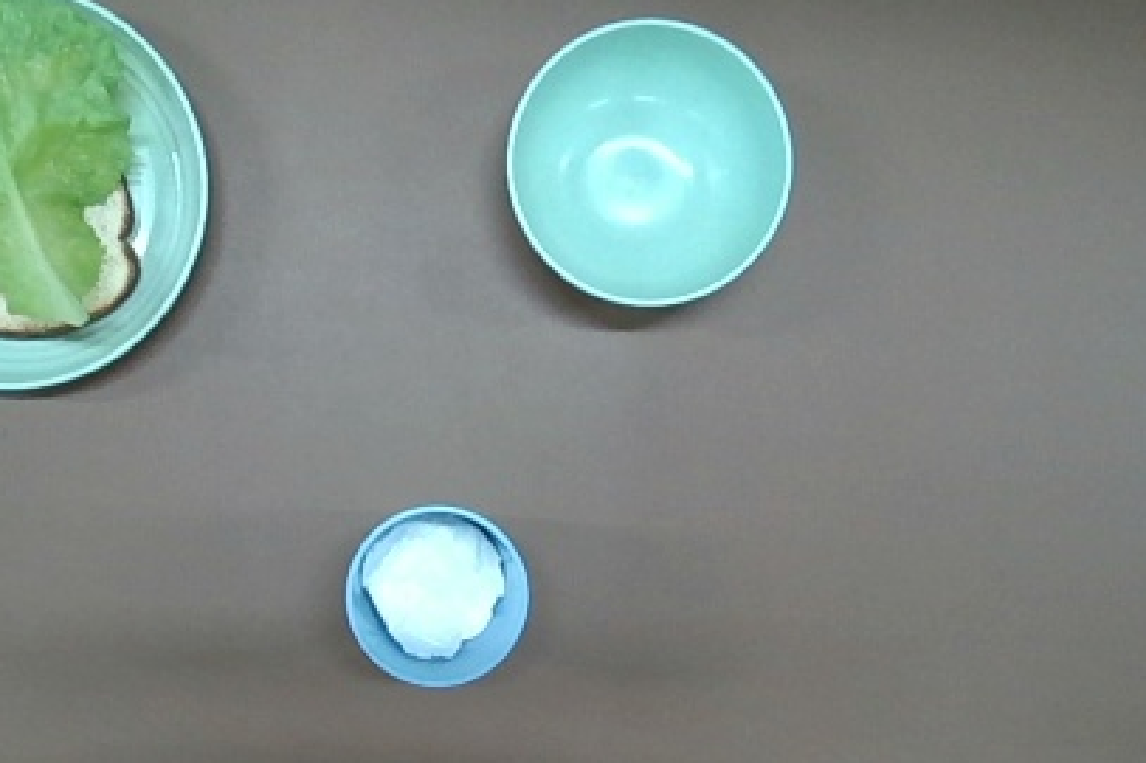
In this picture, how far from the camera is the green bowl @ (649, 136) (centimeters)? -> Around 55.0 centimeters.
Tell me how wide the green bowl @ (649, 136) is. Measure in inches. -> Around 5.3 inches.
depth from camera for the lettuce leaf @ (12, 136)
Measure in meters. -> Around 0.520 meters.
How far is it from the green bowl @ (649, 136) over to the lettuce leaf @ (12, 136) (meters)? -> Around 0.312 meters.
